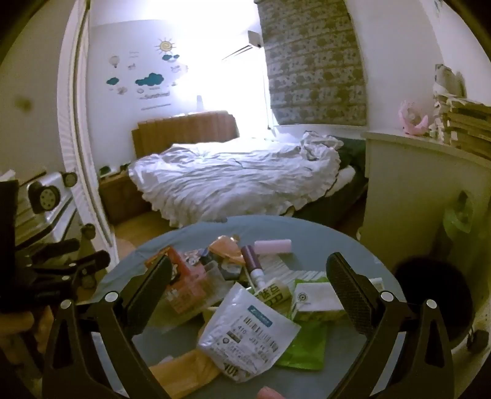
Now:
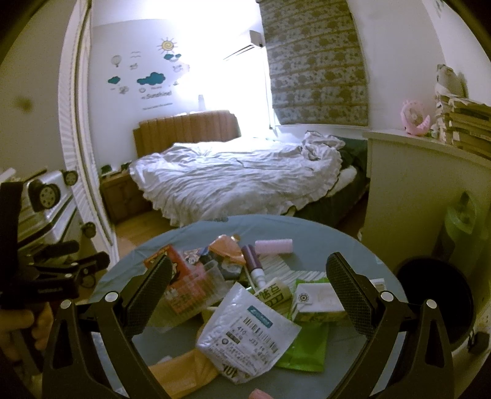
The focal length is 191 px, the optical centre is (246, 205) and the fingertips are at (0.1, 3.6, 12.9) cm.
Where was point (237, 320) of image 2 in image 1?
[238, 320]
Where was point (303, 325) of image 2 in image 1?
[302, 324]
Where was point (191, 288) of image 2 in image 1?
[192, 288]
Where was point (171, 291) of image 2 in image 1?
[172, 291]
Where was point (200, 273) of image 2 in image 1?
[201, 274]
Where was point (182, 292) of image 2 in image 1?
[182, 292]
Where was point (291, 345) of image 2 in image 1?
[291, 344]
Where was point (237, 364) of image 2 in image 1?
[238, 363]
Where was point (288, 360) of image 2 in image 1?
[287, 359]
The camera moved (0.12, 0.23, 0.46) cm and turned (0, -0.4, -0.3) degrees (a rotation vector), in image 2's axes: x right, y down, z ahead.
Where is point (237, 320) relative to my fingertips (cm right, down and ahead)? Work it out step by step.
In image 1: (238, 320)
Lens distortion: too large to triangulate
Depth by eye: about 18.2 cm
Right of the camera: about -1.0 cm
Down from the camera: about 12.6 cm
From the fingertips = (right, down, depth) - fingertips = (-1.0, 12.6, 18.2) - (0.1, 3.6, 12.9) = (-1.1, 9.0, 5.3) cm
Between the fingers? no
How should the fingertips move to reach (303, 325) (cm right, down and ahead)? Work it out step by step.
In image 1: (302, 324)
Lens distortion: too large to triangulate
Depth by eye: about 20.5 cm
Right of the camera: about 7.3 cm
Down from the camera: about 15.7 cm
From the fingertips = (right, down, depth) - fingertips = (7.3, 15.7, 20.5) - (0.1, 3.6, 12.9) = (7.2, 12.1, 7.6) cm
Between the fingers? no
